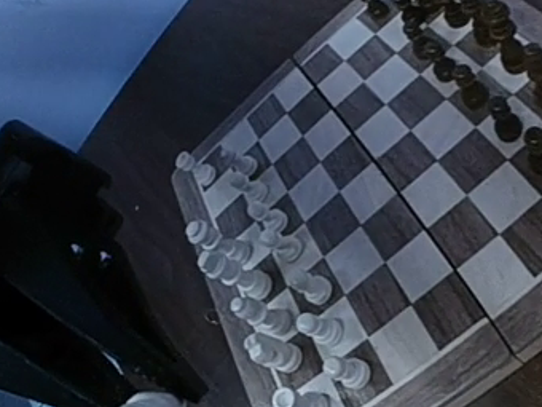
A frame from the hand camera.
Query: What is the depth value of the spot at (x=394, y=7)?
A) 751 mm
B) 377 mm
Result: B
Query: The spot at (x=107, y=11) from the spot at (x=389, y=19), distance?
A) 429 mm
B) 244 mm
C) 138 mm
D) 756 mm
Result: A
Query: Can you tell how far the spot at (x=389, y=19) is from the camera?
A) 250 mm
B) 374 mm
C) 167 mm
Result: B
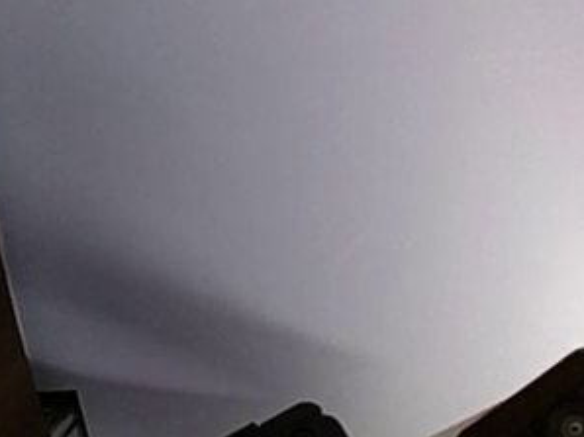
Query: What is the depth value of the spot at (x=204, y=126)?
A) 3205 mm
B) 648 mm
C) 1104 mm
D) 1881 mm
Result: B
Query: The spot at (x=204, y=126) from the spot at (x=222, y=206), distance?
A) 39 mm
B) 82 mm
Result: B
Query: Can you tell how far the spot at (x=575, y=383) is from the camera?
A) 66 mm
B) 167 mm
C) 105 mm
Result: B
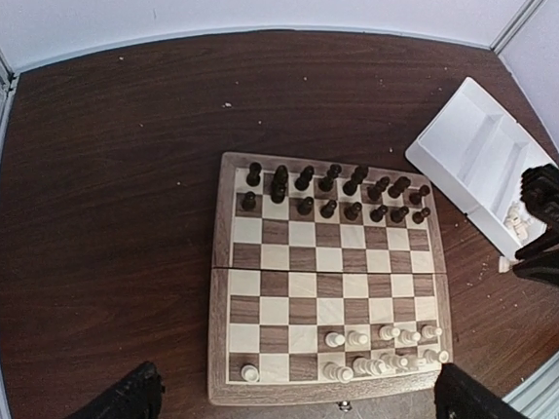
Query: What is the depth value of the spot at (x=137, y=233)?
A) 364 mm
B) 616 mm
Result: A
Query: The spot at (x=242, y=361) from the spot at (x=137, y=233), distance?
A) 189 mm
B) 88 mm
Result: A
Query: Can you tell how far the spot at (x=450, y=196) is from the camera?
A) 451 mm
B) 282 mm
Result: A
